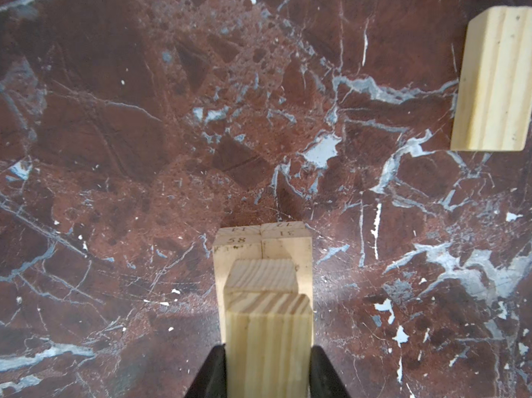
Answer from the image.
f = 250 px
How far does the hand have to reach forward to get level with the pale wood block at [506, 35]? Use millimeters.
79 millimeters more.
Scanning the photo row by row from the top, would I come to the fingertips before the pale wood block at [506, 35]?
No.
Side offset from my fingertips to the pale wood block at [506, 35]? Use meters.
Something like 0.113 meters right.
